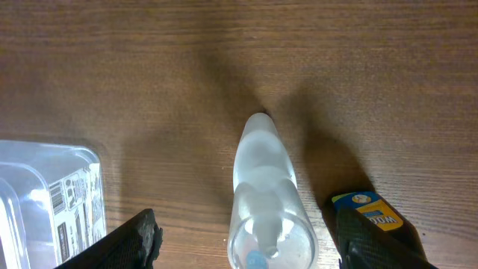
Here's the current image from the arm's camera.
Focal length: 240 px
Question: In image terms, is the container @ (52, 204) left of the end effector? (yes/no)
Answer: yes

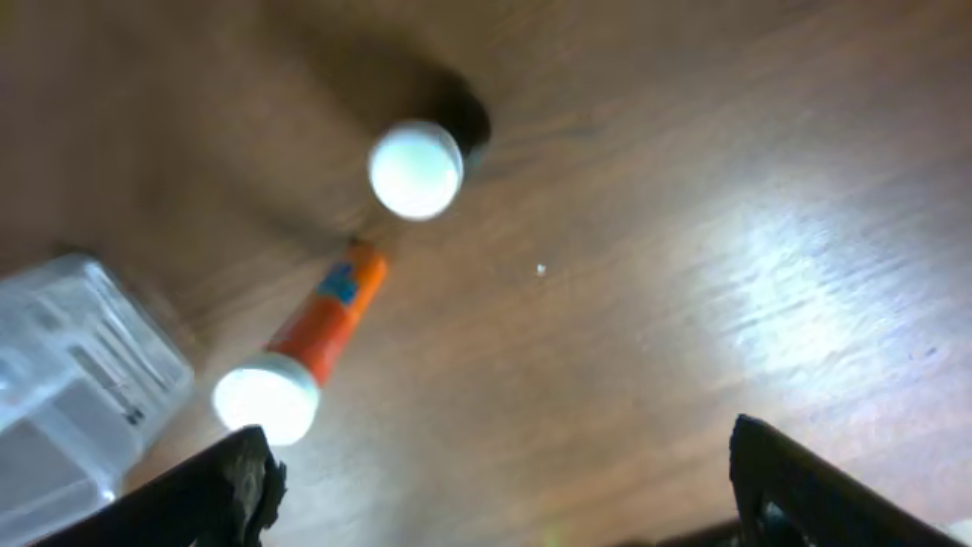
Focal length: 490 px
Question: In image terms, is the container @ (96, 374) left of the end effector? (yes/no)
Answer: yes

